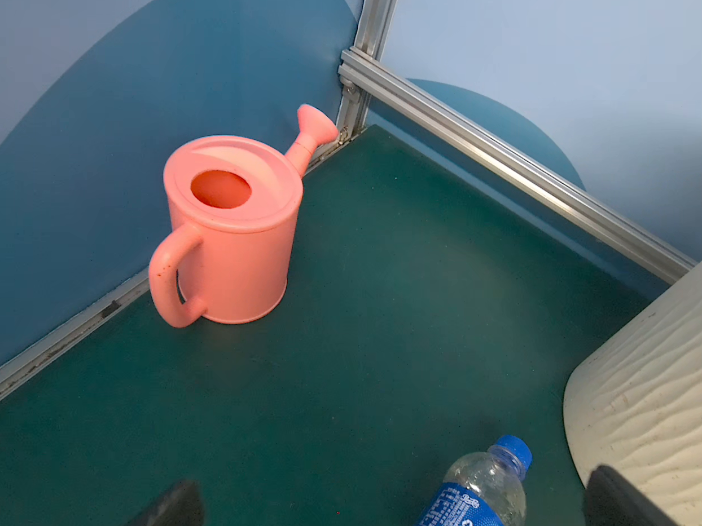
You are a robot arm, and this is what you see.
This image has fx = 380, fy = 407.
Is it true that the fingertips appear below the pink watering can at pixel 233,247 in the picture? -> Yes.
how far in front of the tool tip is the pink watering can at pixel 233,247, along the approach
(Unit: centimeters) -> 18.5 centimeters ahead.
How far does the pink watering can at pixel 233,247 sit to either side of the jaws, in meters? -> Estimate: 0.103 meters left.
